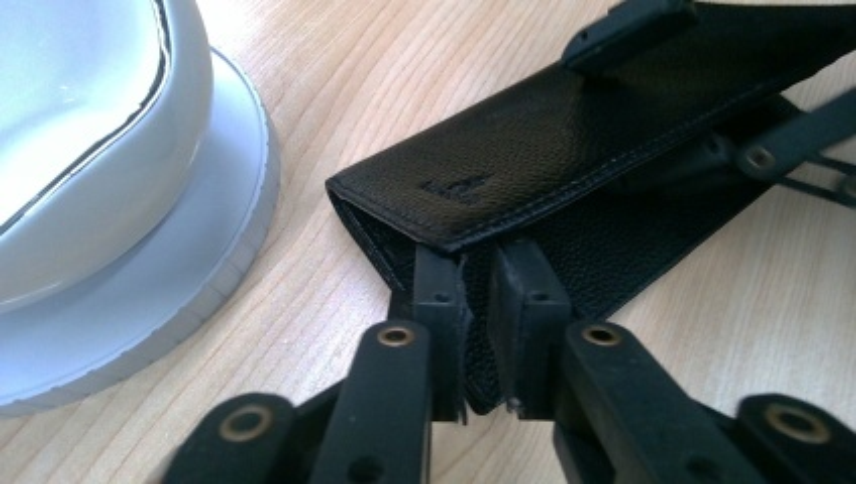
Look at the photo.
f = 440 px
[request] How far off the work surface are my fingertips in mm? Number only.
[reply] 47
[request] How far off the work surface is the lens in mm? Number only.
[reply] 152
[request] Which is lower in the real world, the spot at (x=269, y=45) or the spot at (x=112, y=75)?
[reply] spot at (x=269, y=45)
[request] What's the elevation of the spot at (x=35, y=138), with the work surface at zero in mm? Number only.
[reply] 19
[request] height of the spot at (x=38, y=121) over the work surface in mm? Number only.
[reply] 19
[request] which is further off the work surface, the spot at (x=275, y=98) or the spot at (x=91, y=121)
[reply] spot at (x=91, y=121)
